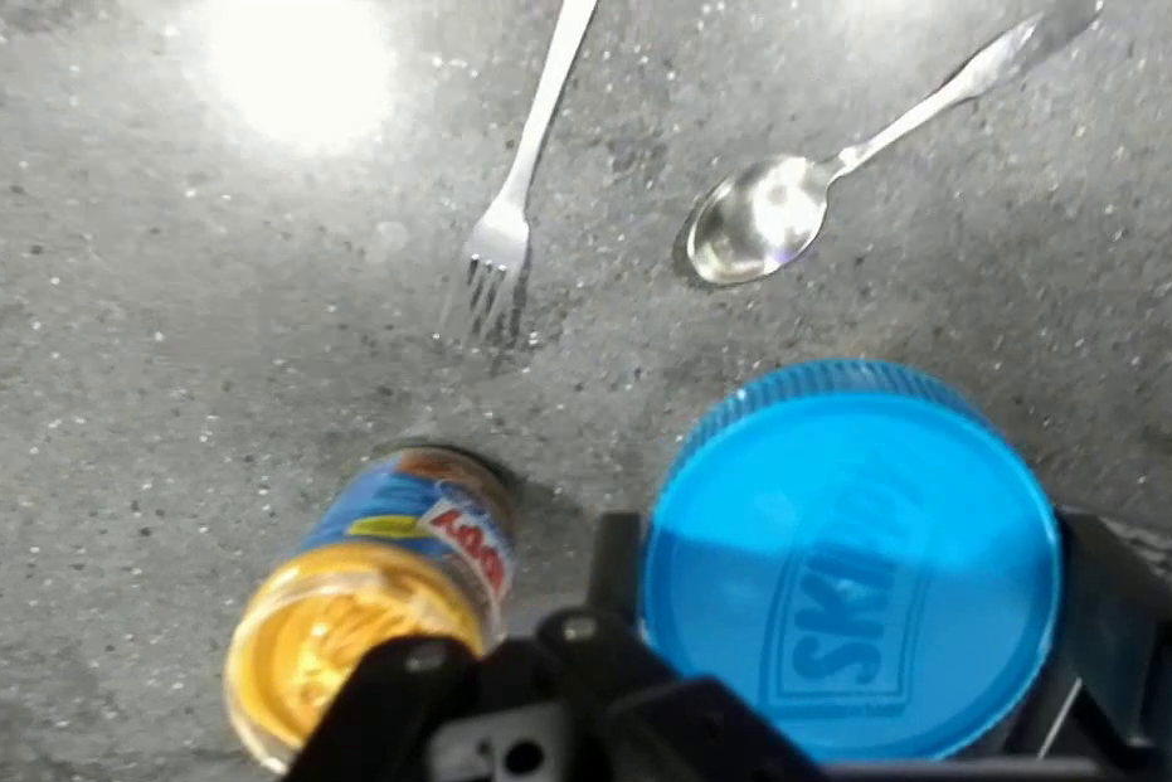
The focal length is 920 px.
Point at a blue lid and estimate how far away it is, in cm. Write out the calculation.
Pixel: (852, 559)
Edge pixels: (688, 447), (1036, 676)
Span in the image = sqrt((1036 - 688)^2 + (676 - 447)^2) = 417 px
Physical span ≈ 7.2 cm
Distance = focal length * physical span / span in the image = 920 * 7.2 / 417 = 15.9 cm
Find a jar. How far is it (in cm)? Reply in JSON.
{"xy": [379, 568], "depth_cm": 26.3}
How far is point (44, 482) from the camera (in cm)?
37.1
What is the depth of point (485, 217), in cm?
34.0
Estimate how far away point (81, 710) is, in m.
0.408
